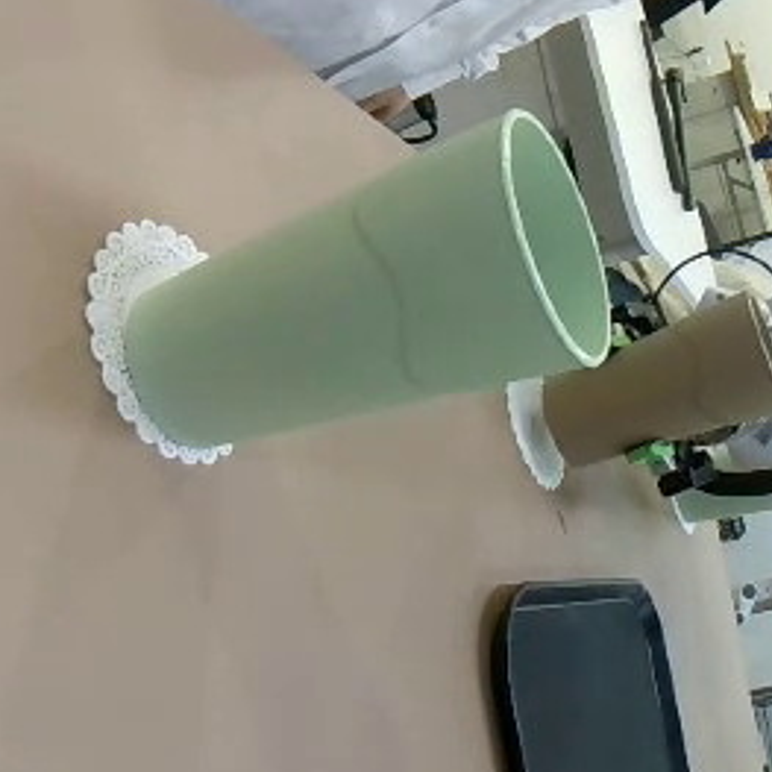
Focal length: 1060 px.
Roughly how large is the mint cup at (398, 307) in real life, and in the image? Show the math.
Physical size ≈ 17.1 cm
Edge pixels: (153, 418), (589, 222)
Size in pixels = √((589 - 153)² + (418 - 222)²) = 478 px
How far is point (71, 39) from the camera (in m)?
0.36
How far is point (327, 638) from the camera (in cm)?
45.3
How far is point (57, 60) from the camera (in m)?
0.35
